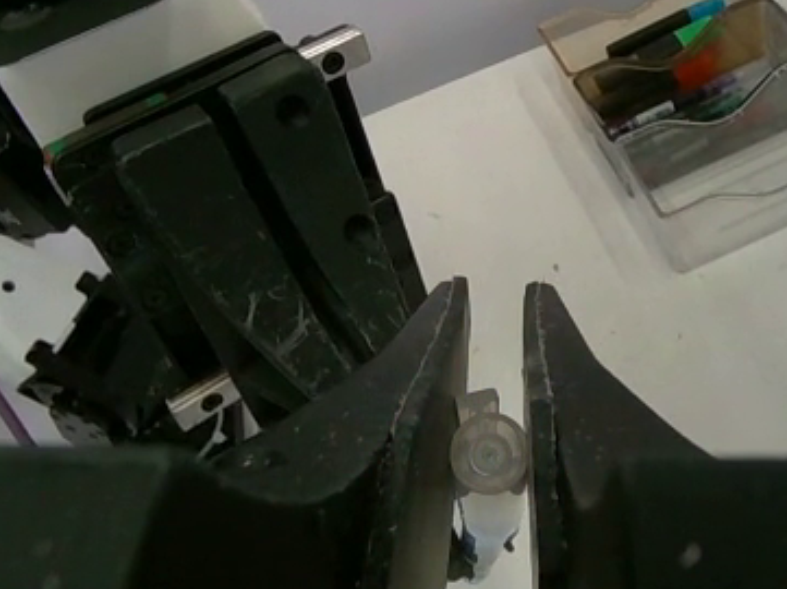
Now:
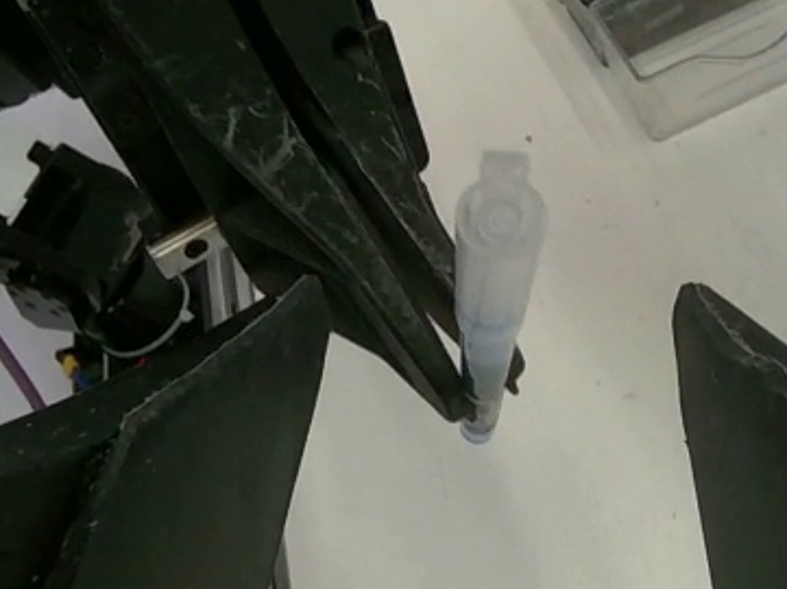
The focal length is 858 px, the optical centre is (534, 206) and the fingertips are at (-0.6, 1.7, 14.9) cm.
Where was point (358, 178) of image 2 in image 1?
[366, 354]
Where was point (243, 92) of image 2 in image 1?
[262, 278]
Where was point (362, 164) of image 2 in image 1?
[370, 341]
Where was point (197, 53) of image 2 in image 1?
[222, 245]
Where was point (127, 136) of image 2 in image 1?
[153, 309]
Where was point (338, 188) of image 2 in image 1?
[348, 364]
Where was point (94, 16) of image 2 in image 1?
[131, 211]
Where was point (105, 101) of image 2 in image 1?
[136, 280]
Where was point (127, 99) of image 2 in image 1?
[156, 278]
